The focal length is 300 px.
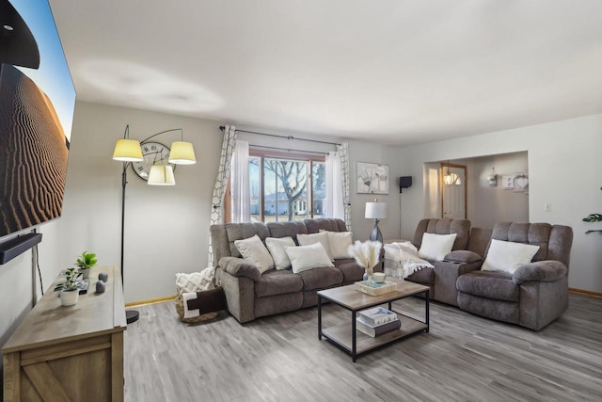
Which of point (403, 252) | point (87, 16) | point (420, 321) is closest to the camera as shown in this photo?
point (87, 16)

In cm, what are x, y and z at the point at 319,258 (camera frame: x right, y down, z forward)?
(23, 71, 369)

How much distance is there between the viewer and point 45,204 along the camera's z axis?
55.1 inches

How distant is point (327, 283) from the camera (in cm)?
358

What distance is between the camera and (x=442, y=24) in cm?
193

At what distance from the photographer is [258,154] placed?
15.4 ft

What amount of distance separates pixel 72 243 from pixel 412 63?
13.1ft

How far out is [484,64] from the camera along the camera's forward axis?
2506mm

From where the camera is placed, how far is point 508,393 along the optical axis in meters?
1.96

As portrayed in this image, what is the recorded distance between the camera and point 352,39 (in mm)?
2104

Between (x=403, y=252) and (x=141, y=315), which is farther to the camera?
(x=403, y=252)

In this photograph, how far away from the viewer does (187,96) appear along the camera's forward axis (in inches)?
128

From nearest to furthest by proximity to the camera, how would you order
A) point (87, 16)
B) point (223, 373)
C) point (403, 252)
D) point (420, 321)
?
point (87, 16), point (223, 373), point (420, 321), point (403, 252)

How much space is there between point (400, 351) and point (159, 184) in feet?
10.3

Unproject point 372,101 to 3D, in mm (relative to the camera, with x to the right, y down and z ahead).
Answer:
(834, -1156, 3439)

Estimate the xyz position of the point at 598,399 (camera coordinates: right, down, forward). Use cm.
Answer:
(189, 126, 188)

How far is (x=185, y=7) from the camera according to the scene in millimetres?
1769

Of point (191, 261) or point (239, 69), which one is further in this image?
point (191, 261)

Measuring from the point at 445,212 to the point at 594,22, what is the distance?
16.0 ft

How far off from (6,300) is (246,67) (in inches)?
86.0

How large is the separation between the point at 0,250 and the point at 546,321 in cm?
414

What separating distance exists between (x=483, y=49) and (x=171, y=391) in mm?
3349

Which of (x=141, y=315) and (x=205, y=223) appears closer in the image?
(x=141, y=315)
